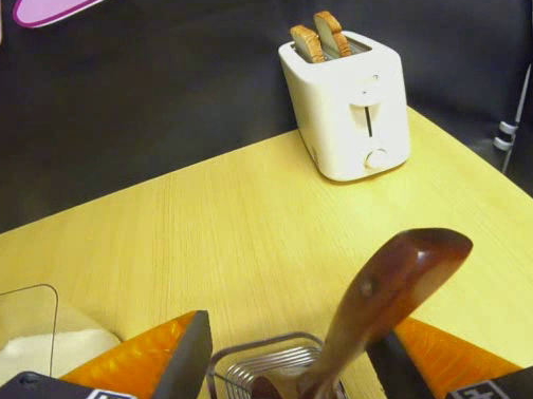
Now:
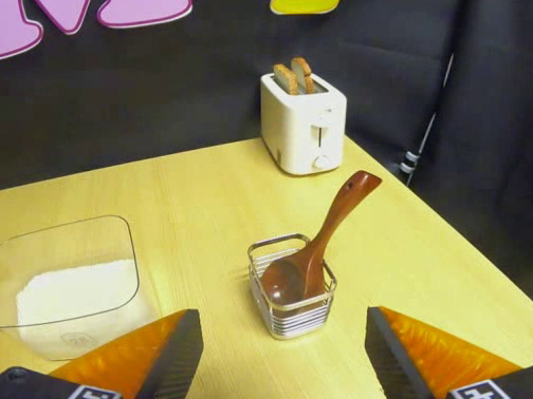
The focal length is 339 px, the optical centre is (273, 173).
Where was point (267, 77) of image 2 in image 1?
[286, 47]
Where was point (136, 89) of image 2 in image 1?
[108, 95]
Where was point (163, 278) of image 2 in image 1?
hidden
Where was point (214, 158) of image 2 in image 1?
[234, 169]
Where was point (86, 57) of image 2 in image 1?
[28, 70]
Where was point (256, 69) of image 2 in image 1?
[270, 38]
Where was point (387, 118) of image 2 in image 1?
[468, 79]
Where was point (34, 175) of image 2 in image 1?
[37, 212]
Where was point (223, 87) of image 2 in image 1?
[235, 69]
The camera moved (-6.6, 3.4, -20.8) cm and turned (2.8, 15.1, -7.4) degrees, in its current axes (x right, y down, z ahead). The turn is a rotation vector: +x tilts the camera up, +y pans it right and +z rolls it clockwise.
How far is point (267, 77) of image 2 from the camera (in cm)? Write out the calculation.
In image 1: (286, 47)
Lens distortion: too large to triangulate
Depth by eye ≈ 65.6 cm
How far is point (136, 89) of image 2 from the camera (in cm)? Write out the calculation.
In image 1: (108, 95)
Lens distortion: too large to triangulate
Depth by eye ≈ 55.8 cm
